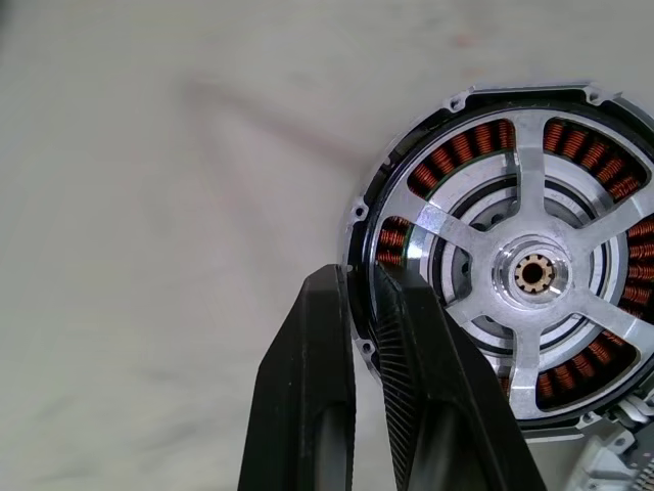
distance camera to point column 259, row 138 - 5.4 inches.
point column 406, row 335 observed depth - 2.6 inches.
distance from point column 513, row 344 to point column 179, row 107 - 4.9 inches.
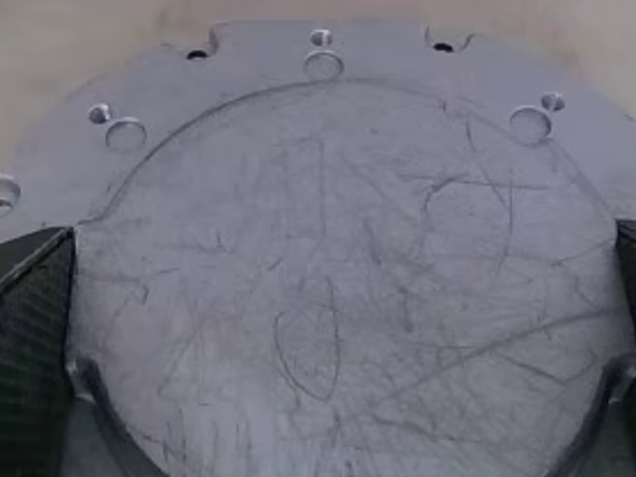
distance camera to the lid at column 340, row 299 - 3.8 inches.
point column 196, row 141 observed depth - 4.2 inches.
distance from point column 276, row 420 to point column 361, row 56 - 2.0 inches.
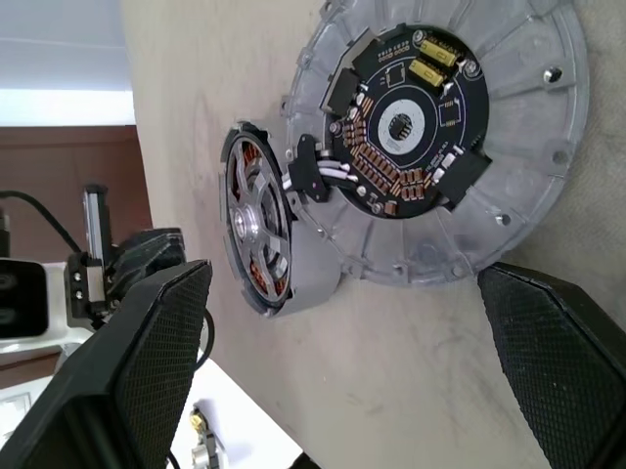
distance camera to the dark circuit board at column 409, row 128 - 4.2 inches.
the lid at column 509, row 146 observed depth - 3.3 inches.
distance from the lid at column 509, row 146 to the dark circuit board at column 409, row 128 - 1.2 inches.
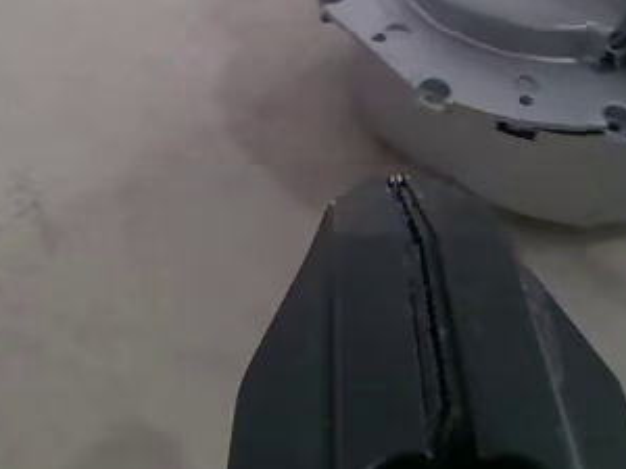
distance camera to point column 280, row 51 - 7.9 inches.
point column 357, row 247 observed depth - 3.0 inches.
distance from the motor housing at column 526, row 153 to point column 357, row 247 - 3.6 inches.
